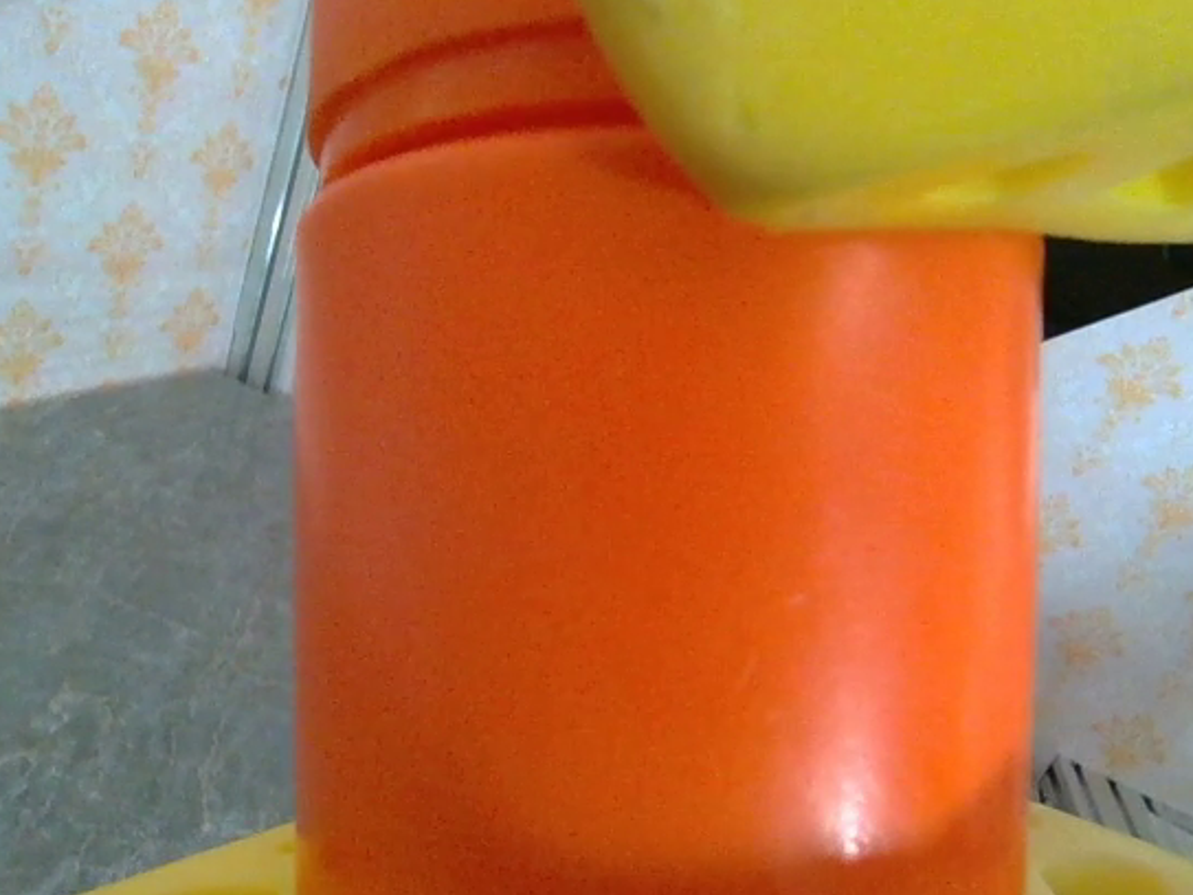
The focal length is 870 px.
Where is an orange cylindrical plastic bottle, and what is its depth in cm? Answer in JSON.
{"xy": [669, 564], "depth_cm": 4.8}
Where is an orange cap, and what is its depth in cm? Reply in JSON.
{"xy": [418, 62], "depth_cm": 5.1}
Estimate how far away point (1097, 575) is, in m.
0.63
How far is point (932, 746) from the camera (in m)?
0.05
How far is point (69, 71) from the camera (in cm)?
47.3
